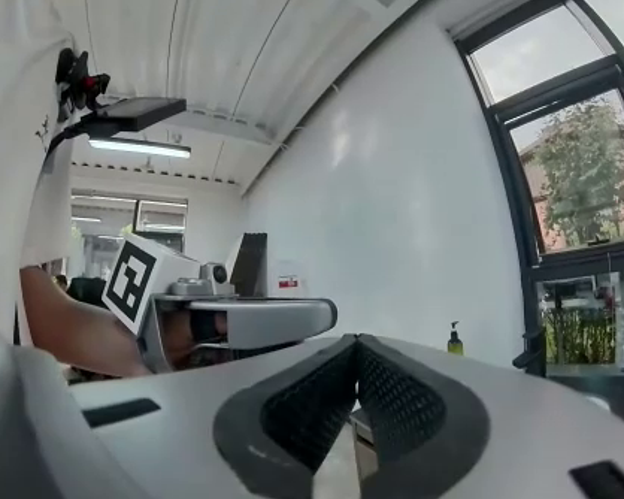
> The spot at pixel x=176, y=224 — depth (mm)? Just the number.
3661
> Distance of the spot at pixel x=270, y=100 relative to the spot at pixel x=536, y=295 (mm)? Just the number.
2593
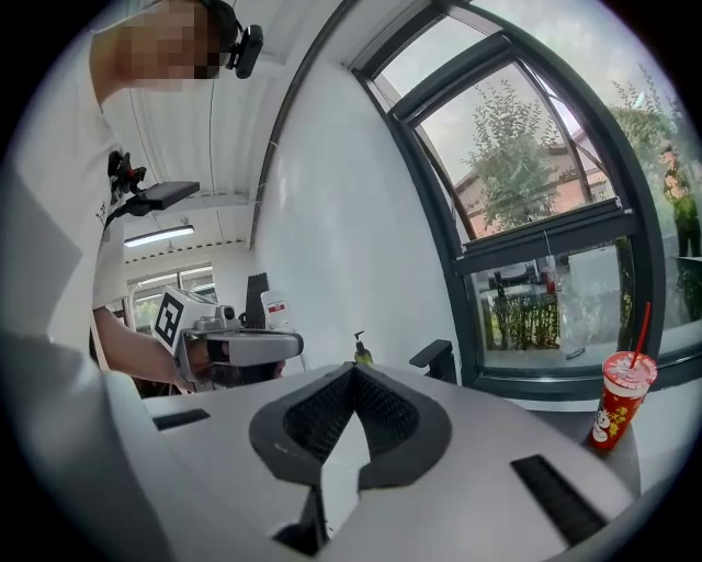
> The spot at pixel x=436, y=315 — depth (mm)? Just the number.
548
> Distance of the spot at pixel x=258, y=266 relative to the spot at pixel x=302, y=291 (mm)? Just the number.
2442
